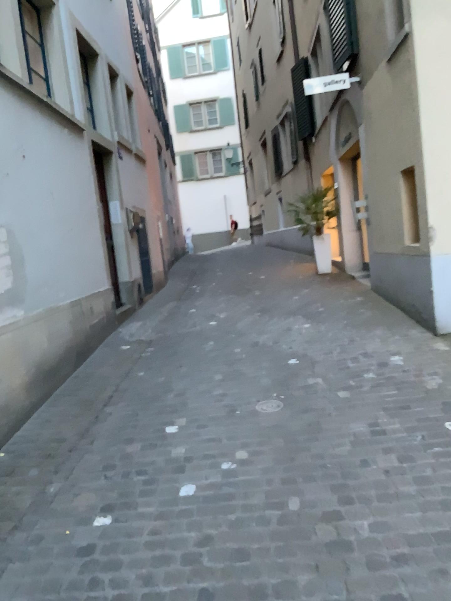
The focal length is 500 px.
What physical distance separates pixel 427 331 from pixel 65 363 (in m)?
3.31

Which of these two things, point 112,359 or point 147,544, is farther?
point 112,359

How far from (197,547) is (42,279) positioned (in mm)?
2736

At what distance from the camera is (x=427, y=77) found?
14.3 feet

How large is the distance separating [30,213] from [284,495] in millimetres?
2922

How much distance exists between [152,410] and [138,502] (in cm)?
115

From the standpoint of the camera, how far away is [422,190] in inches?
171

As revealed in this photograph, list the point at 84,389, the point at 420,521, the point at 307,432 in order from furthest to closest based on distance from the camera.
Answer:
the point at 84,389
the point at 307,432
the point at 420,521

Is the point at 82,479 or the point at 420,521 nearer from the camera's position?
the point at 420,521

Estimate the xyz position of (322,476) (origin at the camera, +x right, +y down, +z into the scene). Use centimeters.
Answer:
(49, 91, 251)

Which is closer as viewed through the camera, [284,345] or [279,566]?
[279,566]

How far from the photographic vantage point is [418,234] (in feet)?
15.0

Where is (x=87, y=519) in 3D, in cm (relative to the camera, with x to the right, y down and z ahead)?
(-64, 105, 235)

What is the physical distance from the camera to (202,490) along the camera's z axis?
2496 millimetres

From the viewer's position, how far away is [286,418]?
3.23 meters

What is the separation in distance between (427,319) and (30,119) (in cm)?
389

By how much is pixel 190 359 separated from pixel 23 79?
2724mm

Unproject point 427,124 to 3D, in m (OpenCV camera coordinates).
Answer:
(1.75, -1.46, 4.32)

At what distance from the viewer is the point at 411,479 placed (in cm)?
240

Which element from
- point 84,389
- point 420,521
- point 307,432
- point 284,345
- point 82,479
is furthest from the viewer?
point 284,345

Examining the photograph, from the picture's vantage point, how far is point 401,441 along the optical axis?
2760 millimetres

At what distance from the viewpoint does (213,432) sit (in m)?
3.14

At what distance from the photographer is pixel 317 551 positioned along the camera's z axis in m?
1.98
